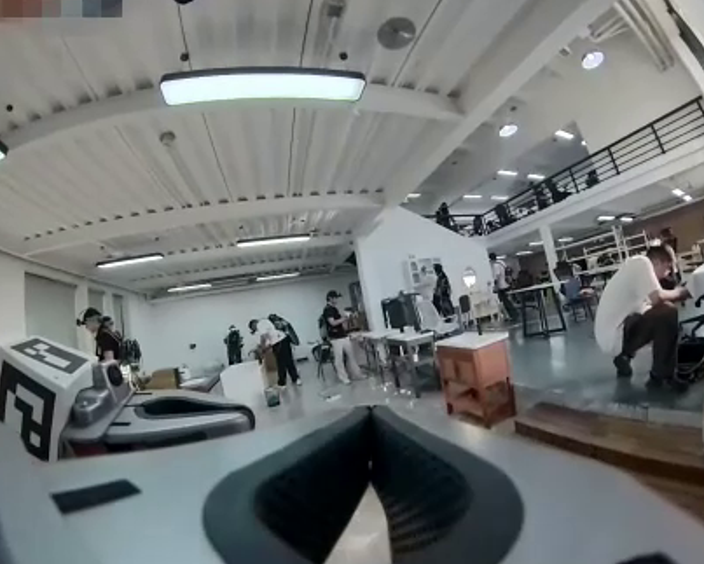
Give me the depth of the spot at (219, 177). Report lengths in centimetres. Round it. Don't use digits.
two hundred sixty-six centimetres

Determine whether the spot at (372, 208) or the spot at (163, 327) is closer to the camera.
the spot at (372, 208)

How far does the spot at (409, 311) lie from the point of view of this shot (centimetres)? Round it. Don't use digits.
four hundred forty-one centimetres

